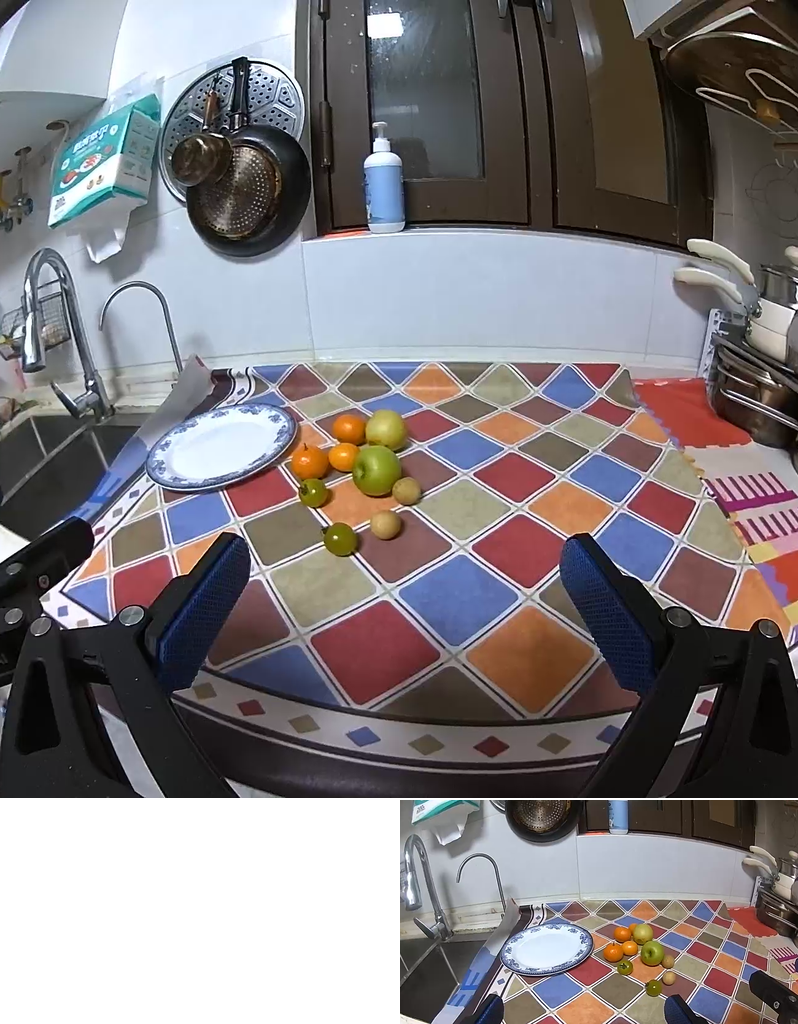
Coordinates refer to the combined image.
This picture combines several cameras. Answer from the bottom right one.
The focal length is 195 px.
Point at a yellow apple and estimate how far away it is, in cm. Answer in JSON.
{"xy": [643, 934], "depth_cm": 43.1}
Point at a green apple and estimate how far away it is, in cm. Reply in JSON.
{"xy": [652, 952], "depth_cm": 36.3}
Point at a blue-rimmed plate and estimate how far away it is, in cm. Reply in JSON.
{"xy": [548, 948], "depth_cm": 45.9}
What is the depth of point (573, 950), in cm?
44.2
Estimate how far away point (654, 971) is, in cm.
36.8
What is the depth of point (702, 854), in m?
0.526
